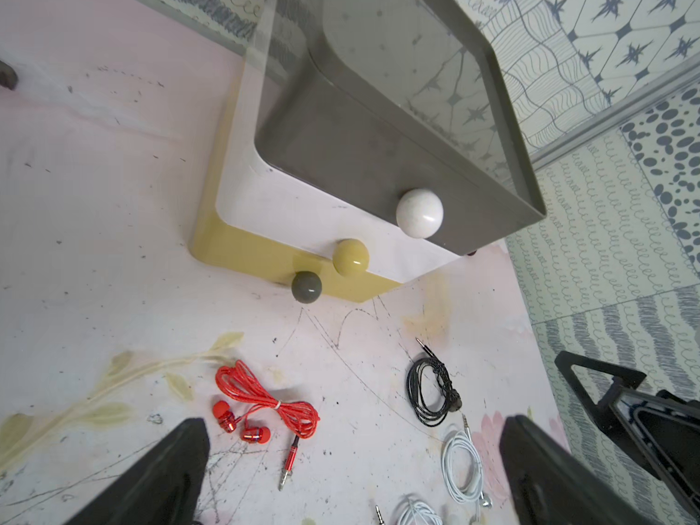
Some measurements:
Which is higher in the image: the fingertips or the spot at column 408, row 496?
the fingertips
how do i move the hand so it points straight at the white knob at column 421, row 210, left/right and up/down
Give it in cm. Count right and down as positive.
4.0, -2.7
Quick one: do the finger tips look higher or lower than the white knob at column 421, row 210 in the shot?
lower
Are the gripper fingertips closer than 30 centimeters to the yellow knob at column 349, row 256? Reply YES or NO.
YES
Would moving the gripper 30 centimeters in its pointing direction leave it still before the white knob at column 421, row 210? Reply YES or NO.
NO
